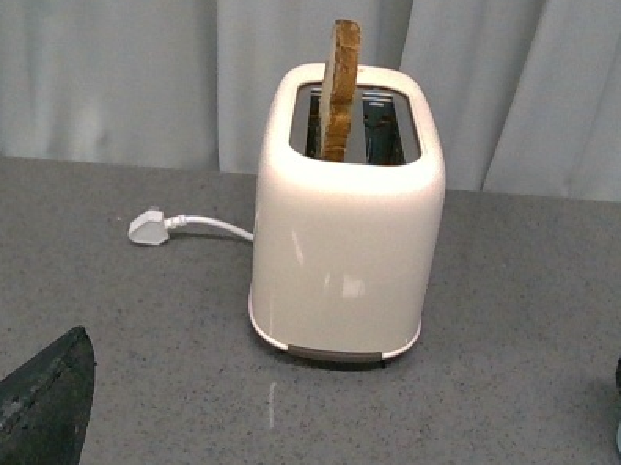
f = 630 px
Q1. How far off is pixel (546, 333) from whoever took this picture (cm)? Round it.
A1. 54 cm from the camera.

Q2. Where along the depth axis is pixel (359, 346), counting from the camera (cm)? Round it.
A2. Somewhere near 47 cm.

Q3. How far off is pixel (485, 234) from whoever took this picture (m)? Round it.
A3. Depth: 0.66 m.

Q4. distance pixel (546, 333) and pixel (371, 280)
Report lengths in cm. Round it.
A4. 20 cm or so.

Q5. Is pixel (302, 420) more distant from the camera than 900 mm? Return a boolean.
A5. False

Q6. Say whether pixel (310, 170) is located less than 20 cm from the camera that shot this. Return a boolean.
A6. False

